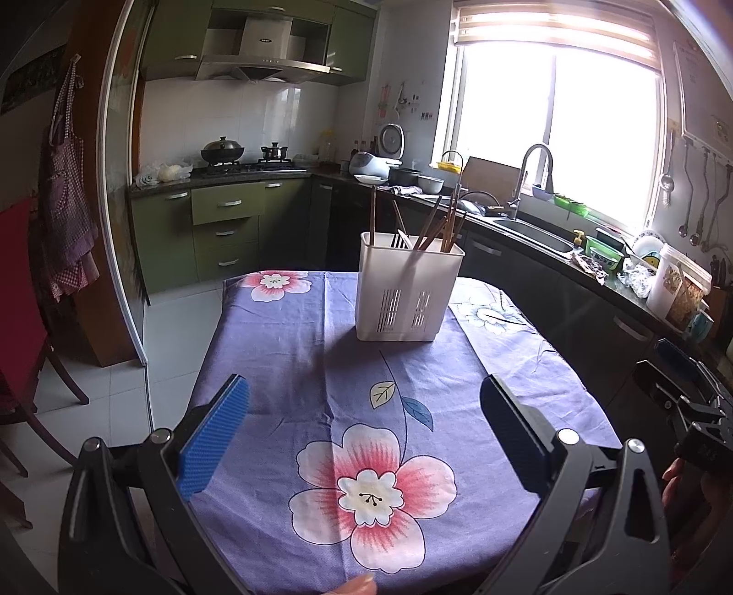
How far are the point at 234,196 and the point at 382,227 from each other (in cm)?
92.8

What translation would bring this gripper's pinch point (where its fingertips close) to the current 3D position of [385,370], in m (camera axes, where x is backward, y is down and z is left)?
(-0.258, 0.065, -0.030)

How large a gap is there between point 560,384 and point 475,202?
4.191 ft

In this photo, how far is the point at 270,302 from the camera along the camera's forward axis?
0.51 meters

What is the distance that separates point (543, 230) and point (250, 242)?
71.21 inches

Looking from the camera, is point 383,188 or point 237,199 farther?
point 237,199

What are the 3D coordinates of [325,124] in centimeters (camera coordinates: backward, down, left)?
(-224.2, -162.9, 35.8)

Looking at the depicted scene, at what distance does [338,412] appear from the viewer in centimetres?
31.6

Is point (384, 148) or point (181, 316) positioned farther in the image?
point (384, 148)

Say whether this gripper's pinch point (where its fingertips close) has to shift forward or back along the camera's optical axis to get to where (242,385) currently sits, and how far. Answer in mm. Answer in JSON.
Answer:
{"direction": "back", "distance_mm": 25}

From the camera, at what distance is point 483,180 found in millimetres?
1415

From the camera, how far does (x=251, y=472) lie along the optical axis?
0.23 meters

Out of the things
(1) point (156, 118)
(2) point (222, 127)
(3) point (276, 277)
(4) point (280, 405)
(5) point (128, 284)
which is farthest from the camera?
(2) point (222, 127)

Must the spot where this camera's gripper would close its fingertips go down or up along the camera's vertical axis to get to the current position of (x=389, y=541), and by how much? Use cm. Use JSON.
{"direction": "down", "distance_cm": 18.5}

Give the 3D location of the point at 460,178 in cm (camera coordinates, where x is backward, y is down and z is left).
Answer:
(-145.6, -70.0, -55.7)

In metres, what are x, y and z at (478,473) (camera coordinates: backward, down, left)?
(-0.253, 0.194, -0.127)

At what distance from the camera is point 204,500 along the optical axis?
0.19 meters

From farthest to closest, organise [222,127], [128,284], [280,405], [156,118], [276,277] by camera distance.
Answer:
[222,127] → [156,118] → [128,284] → [276,277] → [280,405]

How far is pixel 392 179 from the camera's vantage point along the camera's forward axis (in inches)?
60.99

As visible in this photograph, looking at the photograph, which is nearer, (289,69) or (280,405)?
(280,405)

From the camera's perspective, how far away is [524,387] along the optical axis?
0.38 meters

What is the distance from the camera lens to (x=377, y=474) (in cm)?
25.0

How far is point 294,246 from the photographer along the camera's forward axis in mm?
2066

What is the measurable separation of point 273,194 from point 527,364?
1794 mm

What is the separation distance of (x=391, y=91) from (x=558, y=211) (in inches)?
60.81

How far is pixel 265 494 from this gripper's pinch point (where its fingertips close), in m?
0.20

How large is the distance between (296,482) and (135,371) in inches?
55.87
